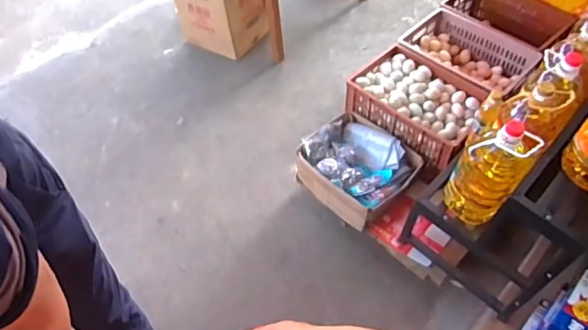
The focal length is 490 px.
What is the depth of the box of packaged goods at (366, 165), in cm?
170.6
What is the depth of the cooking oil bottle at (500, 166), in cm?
125.7
